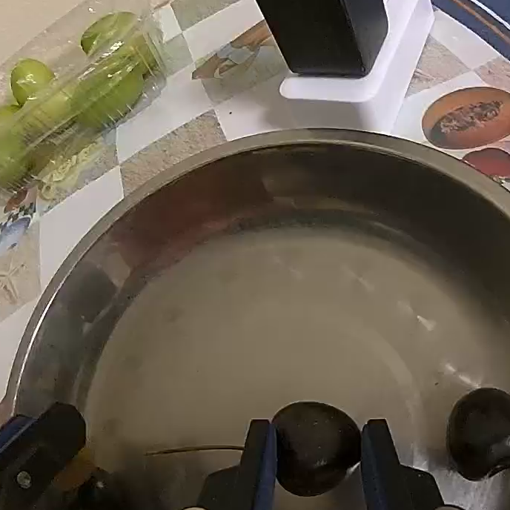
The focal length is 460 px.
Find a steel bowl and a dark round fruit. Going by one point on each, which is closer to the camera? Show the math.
Steel bowl: pixel (362, 273), depth ≈ 17.3 cm
Dark round fruit: pixel (316, 434), depth ≈ 12.3 cm
Comparison: 12.3 < 17.3
Closer to the camera: dark round fruit
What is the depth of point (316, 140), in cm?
16.4
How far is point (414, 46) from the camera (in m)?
0.200
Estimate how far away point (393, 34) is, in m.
0.182
